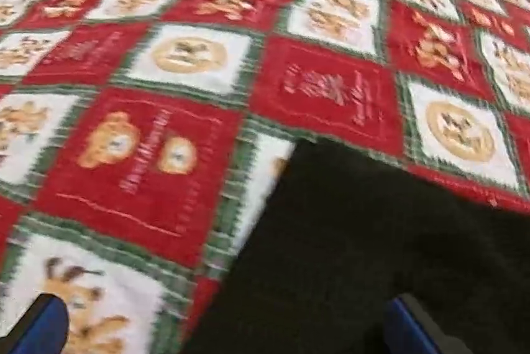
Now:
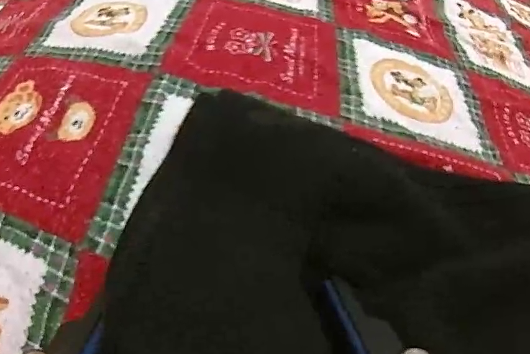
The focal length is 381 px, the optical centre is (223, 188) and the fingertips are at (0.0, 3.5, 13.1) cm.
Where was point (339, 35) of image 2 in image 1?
[396, 79]
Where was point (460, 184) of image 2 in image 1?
[509, 218]
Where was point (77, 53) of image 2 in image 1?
[166, 88]
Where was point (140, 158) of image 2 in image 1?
[242, 191]
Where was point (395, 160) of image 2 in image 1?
[456, 198]
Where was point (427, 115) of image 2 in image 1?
[473, 154]
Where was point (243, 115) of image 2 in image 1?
[346, 164]
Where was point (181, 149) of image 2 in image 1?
[287, 189]
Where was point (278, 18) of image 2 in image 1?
[343, 62]
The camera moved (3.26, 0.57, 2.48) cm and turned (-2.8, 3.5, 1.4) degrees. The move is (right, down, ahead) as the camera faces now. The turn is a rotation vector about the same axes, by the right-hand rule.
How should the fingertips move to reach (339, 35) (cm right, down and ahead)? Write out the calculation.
Match in image 1: (396, 79)
Lens distortion: too large to triangulate
Estimated depth ≈ 22.4 cm
Right of the camera ≈ 7.5 cm
Down from the camera ≈ -9.9 cm
From the fingertips = (right, down, depth) - fingertips = (7.5, -9.9, 22.4) - (0.0, 3.5, 13.1) = (7.5, -13.4, 9.3) cm
Between the fingers? no
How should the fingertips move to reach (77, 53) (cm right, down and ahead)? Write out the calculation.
Match in image 1: (166, 88)
Lens distortion: too large to triangulate
Estimated depth ≈ 19.9 cm
Right of the camera ≈ -8.5 cm
Down from the camera ≈ -7.8 cm
From the fingertips = (right, down, depth) - fingertips = (-8.5, -7.8, 19.9) - (0.0, 3.5, 13.1) = (-8.5, -11.3, 6.8) cm
Between the fingers? no
